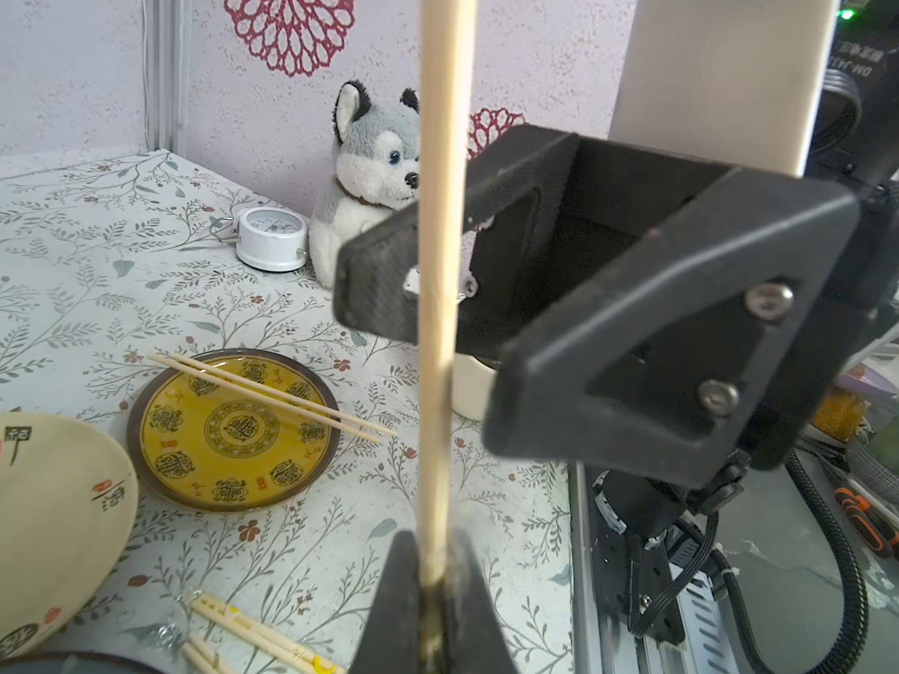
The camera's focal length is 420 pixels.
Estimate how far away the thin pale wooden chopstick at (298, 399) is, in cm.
35.3
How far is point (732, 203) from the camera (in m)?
0.08
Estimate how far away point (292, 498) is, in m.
0.31
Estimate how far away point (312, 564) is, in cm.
28.1
